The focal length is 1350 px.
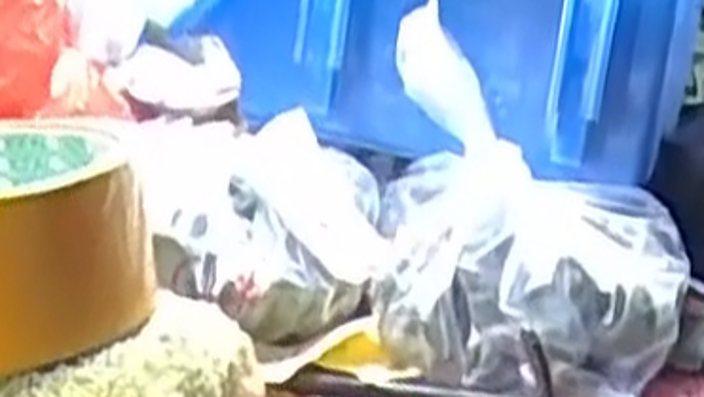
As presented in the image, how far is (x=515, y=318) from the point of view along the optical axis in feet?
1.254

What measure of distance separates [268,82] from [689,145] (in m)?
0.147

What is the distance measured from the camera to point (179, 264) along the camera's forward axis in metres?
0.406

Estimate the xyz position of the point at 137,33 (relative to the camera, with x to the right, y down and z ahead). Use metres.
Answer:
(-0.085, -0.065, 0.554)

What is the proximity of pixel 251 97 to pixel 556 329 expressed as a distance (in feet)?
0.525

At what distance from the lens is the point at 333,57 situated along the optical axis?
45.5 centimetres

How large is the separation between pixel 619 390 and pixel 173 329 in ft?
0.421

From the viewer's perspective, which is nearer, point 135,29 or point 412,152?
point 412,152

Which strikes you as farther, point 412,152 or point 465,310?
point 412,152

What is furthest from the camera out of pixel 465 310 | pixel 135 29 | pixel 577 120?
pixel 135 29

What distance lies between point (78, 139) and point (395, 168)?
121 millimetres

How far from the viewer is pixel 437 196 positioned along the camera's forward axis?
0.440 m

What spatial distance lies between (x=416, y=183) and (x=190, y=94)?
0.489ft

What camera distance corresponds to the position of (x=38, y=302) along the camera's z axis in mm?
338

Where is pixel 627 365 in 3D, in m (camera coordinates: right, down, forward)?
(0.080, 0.048, 0.387)

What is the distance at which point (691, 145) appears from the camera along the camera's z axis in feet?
1.498

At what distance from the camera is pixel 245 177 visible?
430 millimetres

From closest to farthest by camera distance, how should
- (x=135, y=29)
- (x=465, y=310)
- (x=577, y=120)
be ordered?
(x=465, y=310) < (x=577, y=120) < (x=135, y=29)

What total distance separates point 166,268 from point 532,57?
0.136 metres

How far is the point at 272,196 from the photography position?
42.7 centimetres

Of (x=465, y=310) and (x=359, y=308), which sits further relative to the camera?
(x=359, y=308)

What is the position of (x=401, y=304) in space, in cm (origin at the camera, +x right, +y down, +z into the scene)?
(1.5, 3.2, 40.3)

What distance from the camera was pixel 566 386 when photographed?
37.5 centimetres
